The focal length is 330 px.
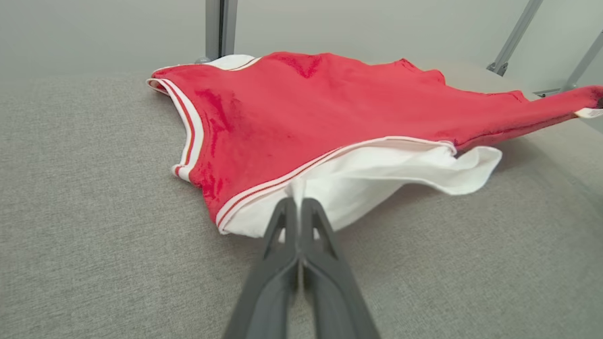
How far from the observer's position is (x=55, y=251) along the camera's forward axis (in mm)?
189

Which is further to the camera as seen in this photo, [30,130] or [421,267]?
[30,130]

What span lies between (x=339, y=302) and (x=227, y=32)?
73.2 centimetres

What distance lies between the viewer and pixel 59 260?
0.608ft

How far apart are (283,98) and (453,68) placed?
43.3cm

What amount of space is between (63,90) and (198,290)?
11.03 inches

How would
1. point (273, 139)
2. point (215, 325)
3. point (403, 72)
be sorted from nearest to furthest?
1. point (215, 325)
2. point (273, 139)
3. point (403, 72)

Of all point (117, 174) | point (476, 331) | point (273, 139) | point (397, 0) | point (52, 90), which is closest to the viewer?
point (476, 331)

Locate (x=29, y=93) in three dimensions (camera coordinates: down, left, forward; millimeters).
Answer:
(-75, 267, 322)

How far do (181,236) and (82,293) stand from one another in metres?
0.061

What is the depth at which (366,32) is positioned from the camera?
850mm

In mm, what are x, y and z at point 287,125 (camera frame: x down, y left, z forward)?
(-41, 13, 310)

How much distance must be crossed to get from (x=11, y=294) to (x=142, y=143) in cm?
14.0

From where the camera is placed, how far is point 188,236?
0.213 metres

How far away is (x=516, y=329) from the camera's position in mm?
215

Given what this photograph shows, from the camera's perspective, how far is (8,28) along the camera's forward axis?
1.762 ft

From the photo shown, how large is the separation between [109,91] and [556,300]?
446 mm

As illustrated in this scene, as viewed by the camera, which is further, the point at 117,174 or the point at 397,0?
the point at 397,0

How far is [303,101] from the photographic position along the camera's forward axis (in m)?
0.362

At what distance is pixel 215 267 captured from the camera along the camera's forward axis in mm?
201

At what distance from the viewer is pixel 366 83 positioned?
0.430m

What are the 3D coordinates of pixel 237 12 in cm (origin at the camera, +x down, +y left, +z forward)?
(-32.2, 13.1, 68.7)

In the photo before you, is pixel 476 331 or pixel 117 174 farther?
pixel 117 174
